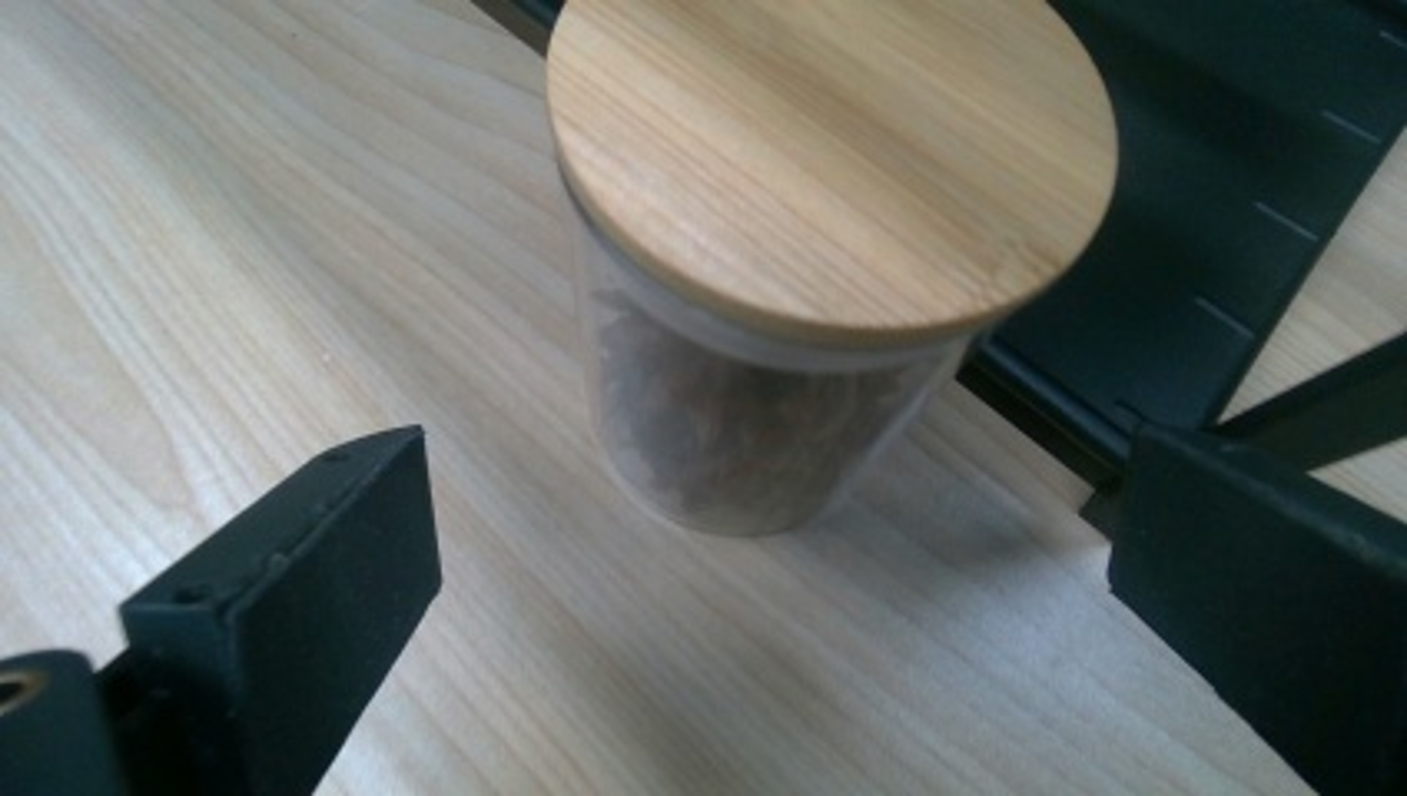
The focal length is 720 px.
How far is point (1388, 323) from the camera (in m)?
0.187
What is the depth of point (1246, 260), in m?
0.172
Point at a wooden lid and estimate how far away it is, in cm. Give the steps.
Position in the image: (837, 157)
Edge pixels: (565, 172), (1113, 172)
Span in pixels = 1113 - 565 = 548 px
Real span: about 6.2 cm
Depth = focal length * real span / span in pixels = 720 * 6.2 / 548 = 8.1 cm
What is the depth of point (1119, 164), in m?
0.183
